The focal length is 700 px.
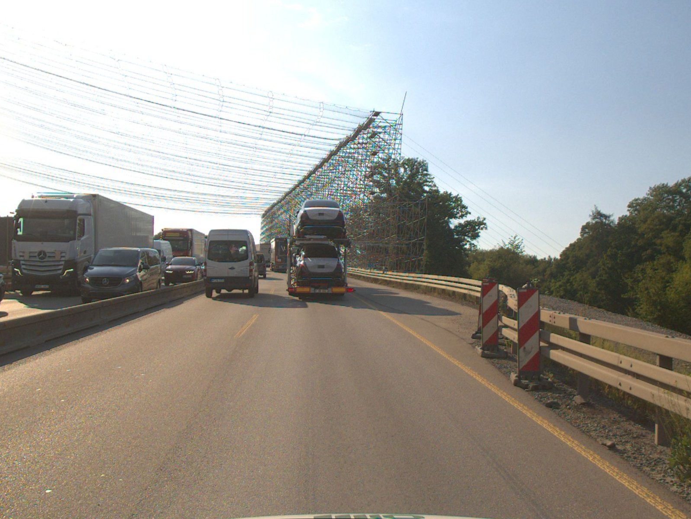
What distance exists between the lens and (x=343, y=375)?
944cm

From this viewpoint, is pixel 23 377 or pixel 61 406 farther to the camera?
pixel 23 377

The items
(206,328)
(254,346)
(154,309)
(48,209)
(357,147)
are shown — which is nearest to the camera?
(254,346)

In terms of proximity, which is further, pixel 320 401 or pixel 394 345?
pixel 394 345

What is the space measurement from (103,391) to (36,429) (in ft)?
5.96

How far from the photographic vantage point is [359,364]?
409 inches

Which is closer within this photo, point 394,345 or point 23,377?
point 23,377

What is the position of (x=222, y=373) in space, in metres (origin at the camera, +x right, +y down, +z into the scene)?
(-1.66, 1.46, 9.35)

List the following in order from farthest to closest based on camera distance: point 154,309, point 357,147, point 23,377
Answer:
point 357,147 → point 154,309 → point 23,377

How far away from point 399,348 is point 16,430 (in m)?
7.53

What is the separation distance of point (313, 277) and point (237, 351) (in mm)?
14672

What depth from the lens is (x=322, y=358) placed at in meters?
11.1

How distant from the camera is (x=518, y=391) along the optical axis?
336 inches

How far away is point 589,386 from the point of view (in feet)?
29.5

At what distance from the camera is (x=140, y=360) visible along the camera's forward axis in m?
10.6

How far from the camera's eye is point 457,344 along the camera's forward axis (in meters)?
13.1

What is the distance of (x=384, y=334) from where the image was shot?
14878 millimetres

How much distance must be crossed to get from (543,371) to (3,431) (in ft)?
24.1

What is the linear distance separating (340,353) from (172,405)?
4638 mm

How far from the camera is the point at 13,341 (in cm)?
1122

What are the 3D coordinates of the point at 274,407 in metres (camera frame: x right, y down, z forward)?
(-0.75, 1.49, 7.35)

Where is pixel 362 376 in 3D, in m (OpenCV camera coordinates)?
(0.24, 1.49, 9.41)

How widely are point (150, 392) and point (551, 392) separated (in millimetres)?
4768
